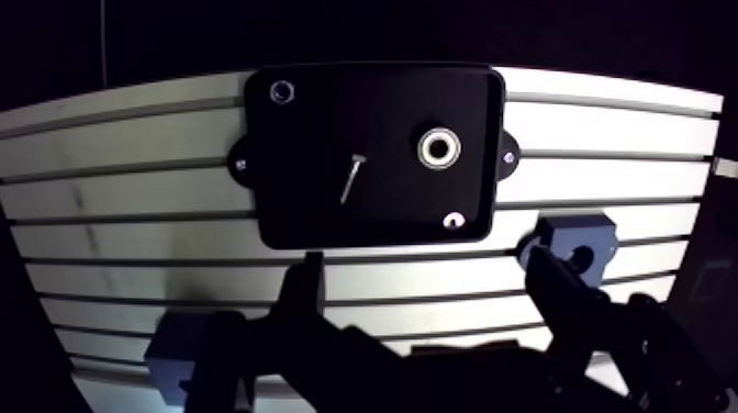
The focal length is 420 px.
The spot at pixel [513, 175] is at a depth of 35.3 centimetres.
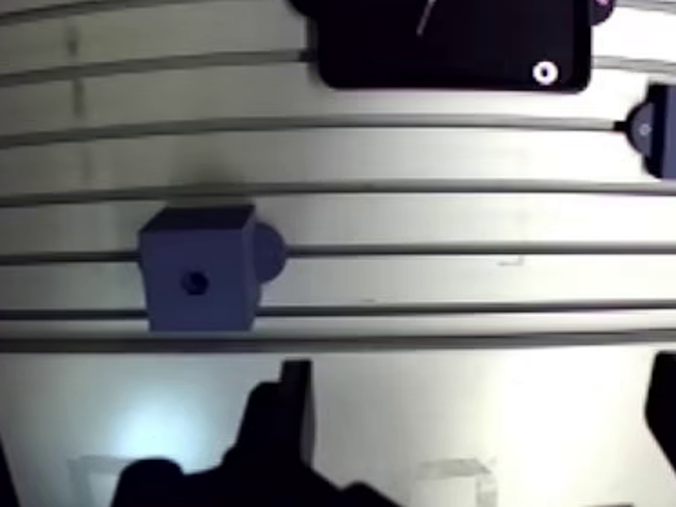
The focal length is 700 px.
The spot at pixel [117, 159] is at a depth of 52.2 centimetres.
